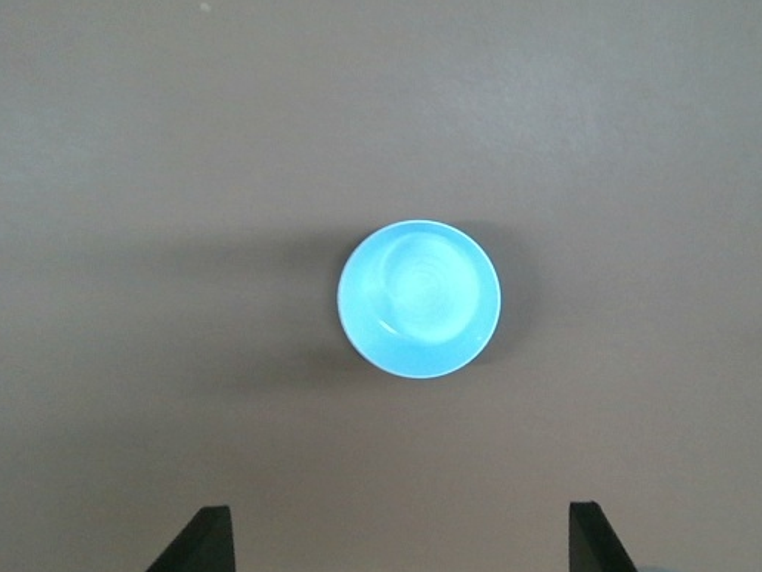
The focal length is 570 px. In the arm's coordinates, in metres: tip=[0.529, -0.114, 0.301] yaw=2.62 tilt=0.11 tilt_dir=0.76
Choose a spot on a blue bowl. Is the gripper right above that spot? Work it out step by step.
Blue bowl: pixel (418, 299)
Spot straight below the gripper: (433, 296)
Gap right in the picture ≈ -0.012 m
Gap up in the picture ≈ -0.001 m
Picture right, in the arm's axes = (cos(yaw), sin(yaw)) = (cos(2.62), sin(2.62)) = (-0.867, 0.498)
Picture up, in the arm's axes = (-sin(yaw), cos(yaw)) = (-0.498, -0.867)
Move = gap right × picture right + gap up × picture up = -0.012 × (-0.867, 0.498) + (-0.001) × (-0.498, -0.867) = (0.011, -0.005) m
New position = tip + move = (0.529, -0.114) + (0.011, -0.005) = (0.540, -0.119) m
Length of the move = √(0.011² + (-0.005)²) = 0.012 m
Lined up (within 0.02 m)? 0.012 < 0.02, so yes
